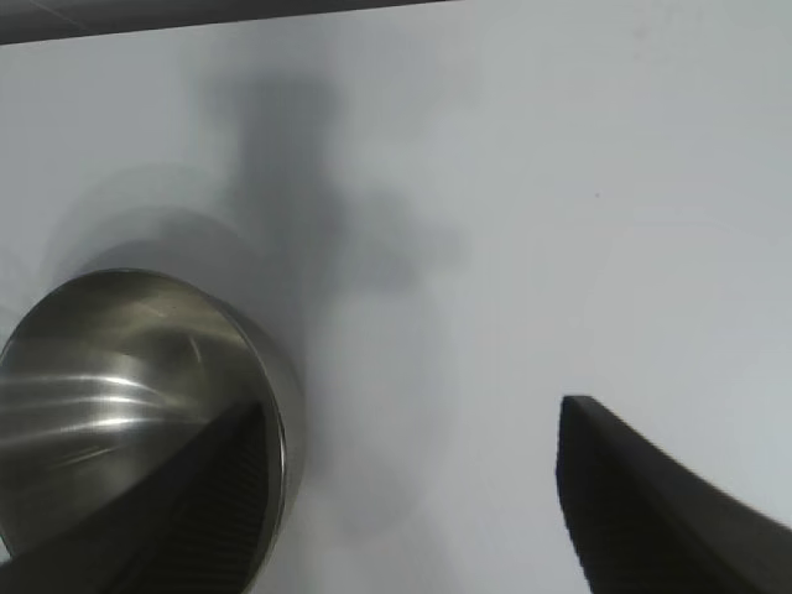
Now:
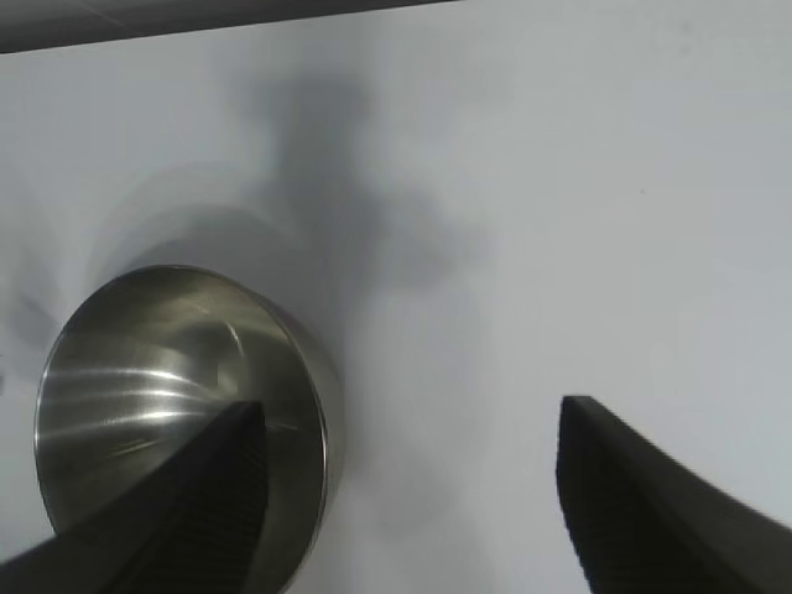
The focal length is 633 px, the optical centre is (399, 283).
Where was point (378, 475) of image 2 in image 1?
[338, 479]
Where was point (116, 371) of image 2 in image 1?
[69, 378]
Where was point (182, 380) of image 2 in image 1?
[138, 386]
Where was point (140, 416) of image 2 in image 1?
[94, 423]
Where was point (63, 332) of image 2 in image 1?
[12, 338]
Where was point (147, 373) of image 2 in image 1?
[102, 379]
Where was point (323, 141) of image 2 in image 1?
[283, 144]
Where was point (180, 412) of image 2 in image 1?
[136, 419]
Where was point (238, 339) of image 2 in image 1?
[195, 344]
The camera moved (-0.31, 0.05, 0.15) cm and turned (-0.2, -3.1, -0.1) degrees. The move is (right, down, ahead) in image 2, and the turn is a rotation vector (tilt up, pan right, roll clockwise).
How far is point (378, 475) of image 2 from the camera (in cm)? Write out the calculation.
In image 1: (338, 479)
Lens distortion: small
With the camera's turn undone = (338, 479) rotated by (0.2, 3.1, 0.1) degrees = (372, 476)
Parallax in x = 372 − 378 = -6 px, too small to triangulate
Estimated depth ≈ 42.9 cm
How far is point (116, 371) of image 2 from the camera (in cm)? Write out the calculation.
In image 1: (69, 378)
Lens distortion: small
With the camera's turn undone = (69, 378) rotated by (0.2, 3.1, 0.1) degrees = (111, 373)
Parallax in x = 111 − 116 = -5 px, too small to triangulate
Estimated depth ≈ 44.0 cm
